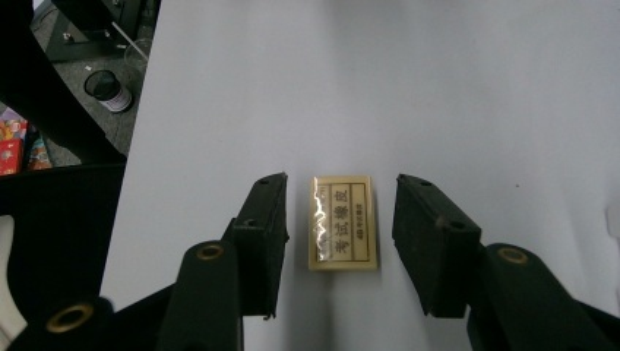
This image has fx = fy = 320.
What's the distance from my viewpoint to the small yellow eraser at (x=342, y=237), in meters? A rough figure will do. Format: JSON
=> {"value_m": 0.11}
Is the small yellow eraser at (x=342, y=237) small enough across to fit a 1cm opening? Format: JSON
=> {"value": false}
